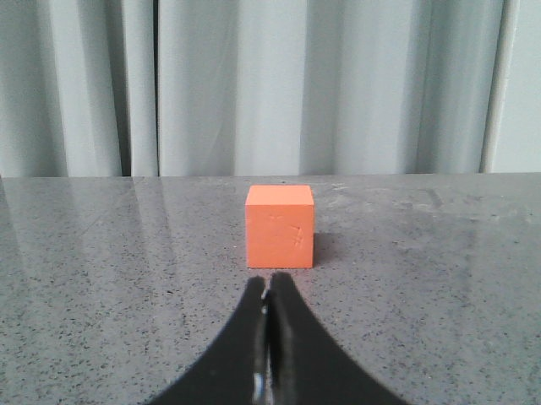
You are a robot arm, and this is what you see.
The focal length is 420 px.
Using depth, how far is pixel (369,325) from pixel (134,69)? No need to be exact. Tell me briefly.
Approximately 51 centimeters.

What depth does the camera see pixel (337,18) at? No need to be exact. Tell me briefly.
I'd say 63 centimeters.

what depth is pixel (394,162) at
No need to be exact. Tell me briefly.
Roughly 68 centimeters.

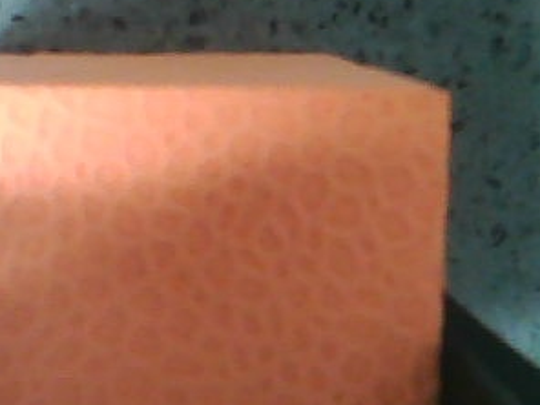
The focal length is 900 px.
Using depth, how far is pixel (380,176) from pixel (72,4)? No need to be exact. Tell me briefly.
Approximately 7 centimeters.

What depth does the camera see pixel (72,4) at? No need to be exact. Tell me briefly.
I'd say 15 centimeters.

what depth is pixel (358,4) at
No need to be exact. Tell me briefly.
Roughly 15 centimeters.

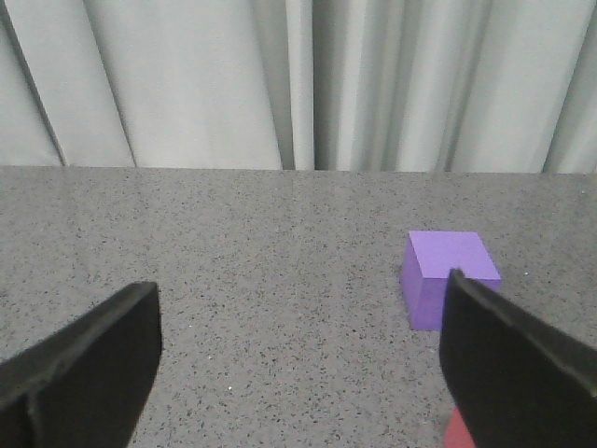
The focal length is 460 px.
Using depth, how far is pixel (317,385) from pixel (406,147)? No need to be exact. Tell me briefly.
Approximately 37 centimeters.

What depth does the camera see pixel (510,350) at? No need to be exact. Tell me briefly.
I'd say 8 centimeters.

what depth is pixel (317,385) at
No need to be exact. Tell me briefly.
Roughly 34 centimeters.

